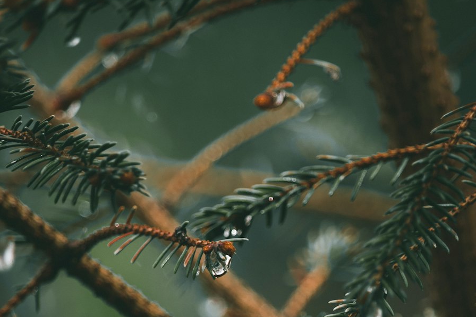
**Range to the brown branch at [168, 37]? Reply in plain English.**
About 0.24 metres from the camera.

**Range to the pine sprig at [292, 190]? Reply in plain English.**
About 0.18 metres from the camera.

**Range to the blurry branch in background at [175, 33]? Reply in plain English.**
About 0.24 metres from the camera.

